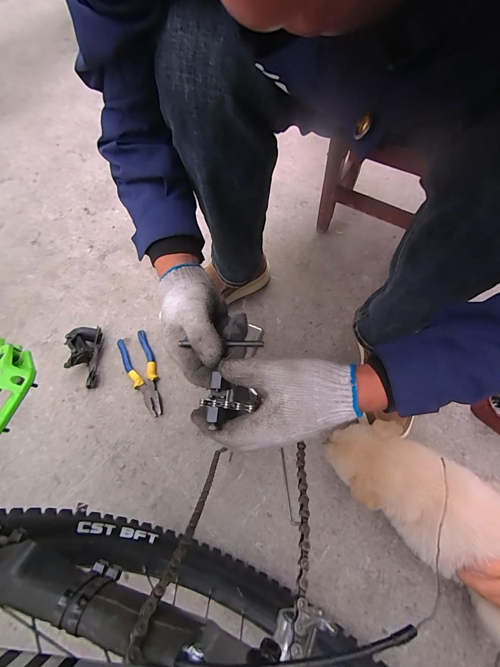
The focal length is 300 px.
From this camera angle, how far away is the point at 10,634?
46.8cm

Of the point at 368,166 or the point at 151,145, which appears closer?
the point at 151,145

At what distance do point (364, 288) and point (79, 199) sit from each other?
2.716 ft

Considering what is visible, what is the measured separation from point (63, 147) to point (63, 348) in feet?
2.299

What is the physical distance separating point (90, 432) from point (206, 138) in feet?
1.890

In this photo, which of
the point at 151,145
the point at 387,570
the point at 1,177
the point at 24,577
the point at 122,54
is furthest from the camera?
the point at 1,177

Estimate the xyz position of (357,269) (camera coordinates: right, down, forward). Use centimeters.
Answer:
(25.9, -15.4, 71.6)

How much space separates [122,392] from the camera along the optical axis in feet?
2.075

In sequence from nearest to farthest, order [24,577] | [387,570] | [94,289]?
1. [24,577]
2. [387,570]
3. [94,289]

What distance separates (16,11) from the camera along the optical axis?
1.236 meters

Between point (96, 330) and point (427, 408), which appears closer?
point (427, 408)

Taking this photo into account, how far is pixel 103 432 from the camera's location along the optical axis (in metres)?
0.601

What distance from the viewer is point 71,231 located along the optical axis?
813 millimetres

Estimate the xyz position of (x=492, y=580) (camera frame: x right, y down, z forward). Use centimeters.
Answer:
(30.1, 30.5, 36.7)

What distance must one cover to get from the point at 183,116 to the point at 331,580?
668 mm

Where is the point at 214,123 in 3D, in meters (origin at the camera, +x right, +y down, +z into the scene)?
(-0.034, -0.197, 0.280)

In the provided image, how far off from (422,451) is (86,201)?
1008mm

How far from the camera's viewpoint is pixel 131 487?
0.553 metres

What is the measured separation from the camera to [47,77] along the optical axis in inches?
43.90

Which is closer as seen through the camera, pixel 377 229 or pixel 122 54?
pixel 122 54

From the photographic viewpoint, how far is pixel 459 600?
0.458m

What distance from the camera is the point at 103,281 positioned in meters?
0.748

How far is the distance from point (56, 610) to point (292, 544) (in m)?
0.396
